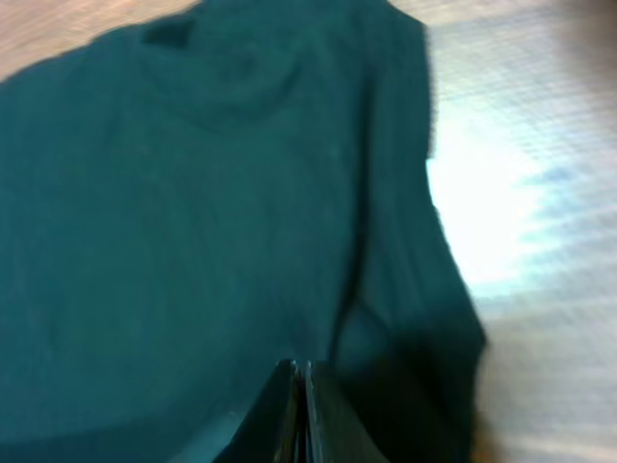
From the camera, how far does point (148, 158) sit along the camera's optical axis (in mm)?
275

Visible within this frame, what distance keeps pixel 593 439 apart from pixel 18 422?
1.118ft

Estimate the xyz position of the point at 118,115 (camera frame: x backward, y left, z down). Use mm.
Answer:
(-287, 133, -81)

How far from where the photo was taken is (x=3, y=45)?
364 mm

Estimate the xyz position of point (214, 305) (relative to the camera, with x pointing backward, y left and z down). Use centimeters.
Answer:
(-24.7, 5.6, 4.4)

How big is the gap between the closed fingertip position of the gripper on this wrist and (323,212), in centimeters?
14.2

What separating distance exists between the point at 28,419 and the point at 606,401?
339 millimetres

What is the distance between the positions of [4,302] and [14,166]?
10.6 cm

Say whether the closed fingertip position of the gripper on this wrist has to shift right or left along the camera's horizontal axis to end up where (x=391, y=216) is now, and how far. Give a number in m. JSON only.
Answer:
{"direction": "right", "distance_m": 0.045}

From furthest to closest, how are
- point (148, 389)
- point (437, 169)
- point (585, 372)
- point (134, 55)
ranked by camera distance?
point (134, 55)
point (148, 389)
point (437, 169)
point (585, 372)

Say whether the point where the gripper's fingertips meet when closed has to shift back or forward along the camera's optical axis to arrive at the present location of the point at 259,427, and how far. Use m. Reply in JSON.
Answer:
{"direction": "back", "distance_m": 0.032}

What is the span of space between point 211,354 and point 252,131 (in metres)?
0.134

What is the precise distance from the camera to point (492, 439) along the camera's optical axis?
0.650 feet

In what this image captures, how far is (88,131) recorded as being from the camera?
0.296 metres

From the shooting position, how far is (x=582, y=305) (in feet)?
0.637

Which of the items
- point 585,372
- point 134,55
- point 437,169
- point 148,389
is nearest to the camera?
point 585,372

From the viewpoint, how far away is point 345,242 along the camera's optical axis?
0.223 metres

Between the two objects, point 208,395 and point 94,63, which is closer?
point 208,395

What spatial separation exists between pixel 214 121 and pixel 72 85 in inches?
5.30

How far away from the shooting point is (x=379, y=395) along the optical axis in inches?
8.26

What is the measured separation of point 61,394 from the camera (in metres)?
0.272

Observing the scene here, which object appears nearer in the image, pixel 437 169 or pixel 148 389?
pixel 437 169

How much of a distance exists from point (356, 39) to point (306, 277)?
0.447 feet

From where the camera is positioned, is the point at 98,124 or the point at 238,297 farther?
the point at 98,124

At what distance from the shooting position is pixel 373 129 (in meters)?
0.227

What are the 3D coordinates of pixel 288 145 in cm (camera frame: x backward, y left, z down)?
(-24.0, 1.2, -4.9)

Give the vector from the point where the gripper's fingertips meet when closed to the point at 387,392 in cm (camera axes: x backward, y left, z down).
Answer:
(-11.4, -4.1, 4.6)
